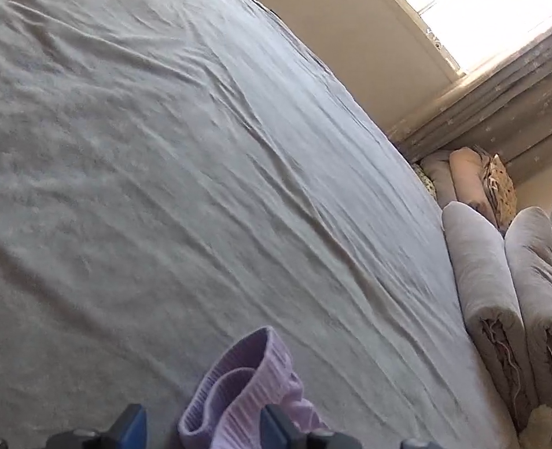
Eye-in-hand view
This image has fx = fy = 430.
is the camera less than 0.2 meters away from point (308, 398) No
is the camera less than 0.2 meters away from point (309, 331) No
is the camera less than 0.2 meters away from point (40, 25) No
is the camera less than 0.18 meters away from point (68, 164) No
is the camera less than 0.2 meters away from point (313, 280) No
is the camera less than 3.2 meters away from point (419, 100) Yes
